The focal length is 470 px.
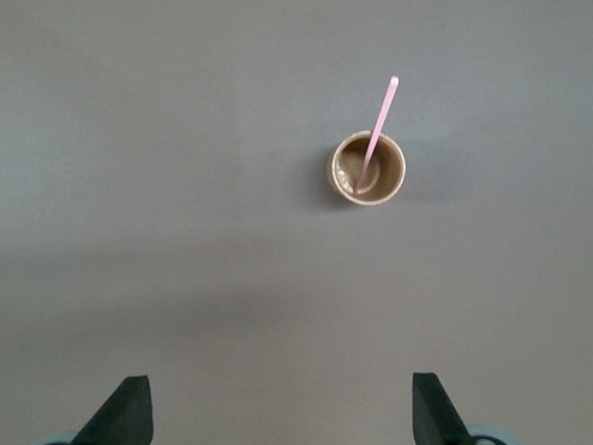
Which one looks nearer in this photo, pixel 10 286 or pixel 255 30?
pixel 255 30

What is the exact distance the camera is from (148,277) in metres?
0.651

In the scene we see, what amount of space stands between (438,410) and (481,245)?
557mm

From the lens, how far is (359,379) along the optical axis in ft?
2.167

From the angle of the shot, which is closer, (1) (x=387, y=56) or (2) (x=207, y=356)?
(1) (x=387, y=56)

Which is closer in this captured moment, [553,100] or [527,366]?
[553,100]

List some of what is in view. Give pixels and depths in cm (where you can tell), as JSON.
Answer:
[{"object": "wooden cup", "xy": [390, 180], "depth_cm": 57.2}, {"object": "chopstick", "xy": [381, 119]}]

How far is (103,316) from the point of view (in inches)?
25.92

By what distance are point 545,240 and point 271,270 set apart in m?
0.382

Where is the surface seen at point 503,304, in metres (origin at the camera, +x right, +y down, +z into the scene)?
(0.291, 0.115, 0.642)

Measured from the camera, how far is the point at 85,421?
2.216 feet

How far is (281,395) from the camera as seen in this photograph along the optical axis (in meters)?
0.666

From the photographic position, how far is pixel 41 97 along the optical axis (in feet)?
2.052

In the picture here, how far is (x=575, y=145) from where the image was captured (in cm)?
61.5

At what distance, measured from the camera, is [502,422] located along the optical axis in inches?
26.05

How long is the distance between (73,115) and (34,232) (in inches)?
6.67

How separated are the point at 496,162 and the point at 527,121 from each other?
0.069 meters

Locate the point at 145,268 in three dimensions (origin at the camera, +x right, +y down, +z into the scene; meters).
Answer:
(-0.208, 0.063, 0.650)
